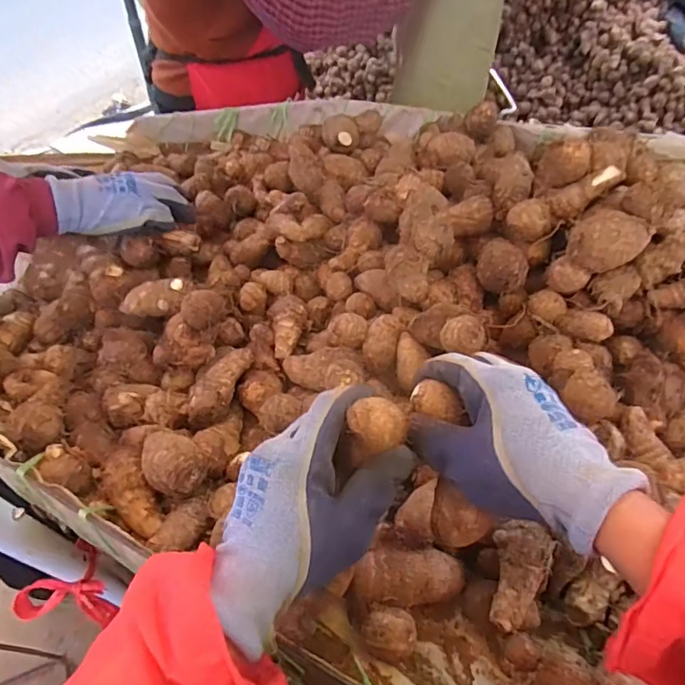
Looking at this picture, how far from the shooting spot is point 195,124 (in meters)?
0.928

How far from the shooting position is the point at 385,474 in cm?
30.1

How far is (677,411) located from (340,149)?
0.547 metres

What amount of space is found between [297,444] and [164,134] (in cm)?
82.7

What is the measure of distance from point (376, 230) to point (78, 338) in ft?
1.238

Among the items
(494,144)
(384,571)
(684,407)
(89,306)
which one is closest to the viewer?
(384,571)

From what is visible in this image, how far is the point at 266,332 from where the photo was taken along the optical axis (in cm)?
58.8

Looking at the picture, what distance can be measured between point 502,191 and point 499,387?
1.334ft

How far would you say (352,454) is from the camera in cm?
31.4

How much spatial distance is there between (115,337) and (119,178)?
212mm

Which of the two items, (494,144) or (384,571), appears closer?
(384,571)

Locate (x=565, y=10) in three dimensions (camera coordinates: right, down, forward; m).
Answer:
(1.006, -1.495, 2.341)

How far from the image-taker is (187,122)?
36.47 inches

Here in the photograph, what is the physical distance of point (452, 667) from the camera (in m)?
0.392

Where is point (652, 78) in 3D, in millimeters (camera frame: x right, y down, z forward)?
(1321, -1125, 2214)

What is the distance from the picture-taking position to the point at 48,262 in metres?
0.759

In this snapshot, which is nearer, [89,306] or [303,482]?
[303,482]

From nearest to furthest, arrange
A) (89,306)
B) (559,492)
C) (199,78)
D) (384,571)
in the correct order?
(559,492)
(384,571)
(89,306)
(199,78)

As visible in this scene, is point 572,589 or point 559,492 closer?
point 559,492

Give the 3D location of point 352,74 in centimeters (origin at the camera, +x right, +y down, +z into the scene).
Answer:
(4.6, -129.5, 251.6)

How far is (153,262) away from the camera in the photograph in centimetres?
66.4

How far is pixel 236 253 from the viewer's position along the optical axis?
66.8 cm

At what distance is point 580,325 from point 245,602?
0.403 m
